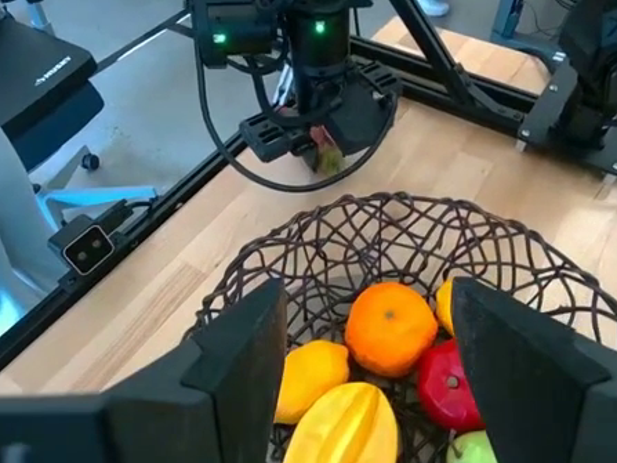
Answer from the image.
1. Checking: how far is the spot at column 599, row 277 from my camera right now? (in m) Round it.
0.44 m, roughly.
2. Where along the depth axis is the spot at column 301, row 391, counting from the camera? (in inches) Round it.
Maybe 13 in.
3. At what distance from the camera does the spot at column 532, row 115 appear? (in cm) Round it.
I'd say 55 cm.
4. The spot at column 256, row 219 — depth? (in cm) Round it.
It's 52 cm away.
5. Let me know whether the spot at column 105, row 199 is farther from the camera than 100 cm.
Yes
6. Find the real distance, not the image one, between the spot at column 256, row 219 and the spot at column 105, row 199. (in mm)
1228 mm or so.
